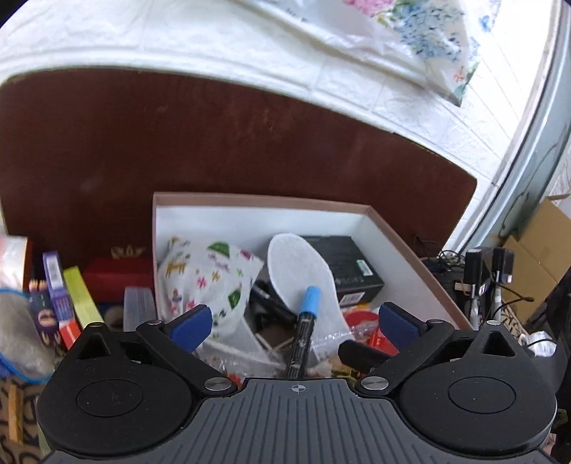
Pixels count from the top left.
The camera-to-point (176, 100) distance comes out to 205 mm.
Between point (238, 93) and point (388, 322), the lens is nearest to point (388, 322).
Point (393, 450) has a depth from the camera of 38 mm.
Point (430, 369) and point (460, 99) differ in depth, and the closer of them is point (430, 369).
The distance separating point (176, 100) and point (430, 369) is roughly 266 mm.
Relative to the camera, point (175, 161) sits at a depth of 242 mm.
